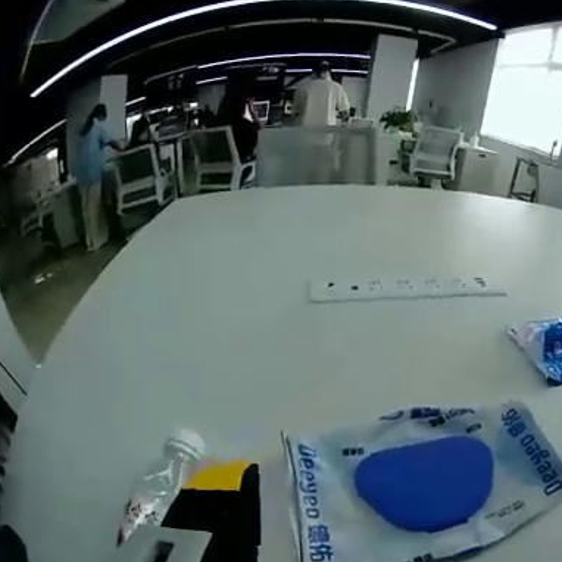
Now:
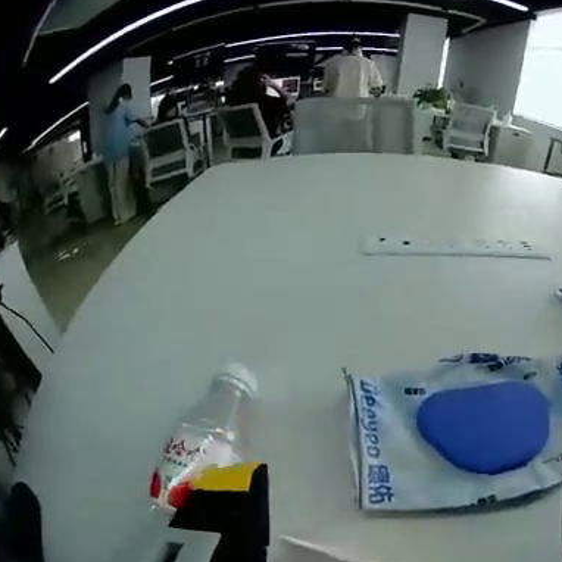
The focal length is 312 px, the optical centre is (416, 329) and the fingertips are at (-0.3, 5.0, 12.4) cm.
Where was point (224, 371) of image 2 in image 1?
[174, 435]
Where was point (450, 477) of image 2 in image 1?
[389, 536]
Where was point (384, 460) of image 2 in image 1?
[323, 521]
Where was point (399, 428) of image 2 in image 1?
[338, 489]
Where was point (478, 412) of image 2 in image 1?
[418, 470]
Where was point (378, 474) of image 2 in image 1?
[318, 534]
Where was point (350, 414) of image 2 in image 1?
[289, 477]
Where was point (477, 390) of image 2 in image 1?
[417, 447]
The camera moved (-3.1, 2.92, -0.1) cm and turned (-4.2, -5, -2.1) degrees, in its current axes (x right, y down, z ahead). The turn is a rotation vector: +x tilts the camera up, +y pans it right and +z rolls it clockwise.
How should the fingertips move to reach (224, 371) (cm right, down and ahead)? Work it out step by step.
In image 1: (174, 435)
Lens distortion: too large to triangulate
Depth by eye ≈ 18.4 cm
Right of the camera ≈ -13.3 cm
Down from the camera ≈ 2.9 cm
Offset = (right, down, depth) - fingertips = (-13.3, 2.9, 18.4) - (-0.3, 5.0, 12.4) = (-13.0, -2.1, 6.0) cm
Between the fingers? no
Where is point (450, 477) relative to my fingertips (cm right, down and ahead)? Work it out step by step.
In image 1: (389, 536)
Lens distortion: too large to triangulate
Depth by eye ≈ 19.1 cm
Right of the camera ≈ 2.3 cm
Down from the camera ≈ 9.9 cm
Offset = (right, down, depth) - fingertips = (2.3, 9.9, 19.1) - (-0.3, 5.0, 12.4) = (2.6, 4.9, 6.7) cm
Between the fingers? no
